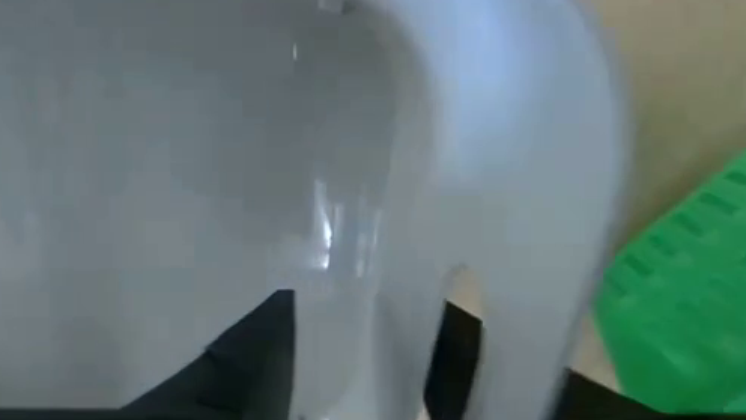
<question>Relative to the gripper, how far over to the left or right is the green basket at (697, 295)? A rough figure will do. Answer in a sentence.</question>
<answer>In the left-right direction, the green basket at (697, 295) is displaced from the claw by 0.06 m right.</answer>
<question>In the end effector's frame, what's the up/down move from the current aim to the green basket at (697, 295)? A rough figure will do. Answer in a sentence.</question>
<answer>According to the wrist camera, the green basket at (697, 295) sits relative to the claw's center line at 0.01 m up.</answer>
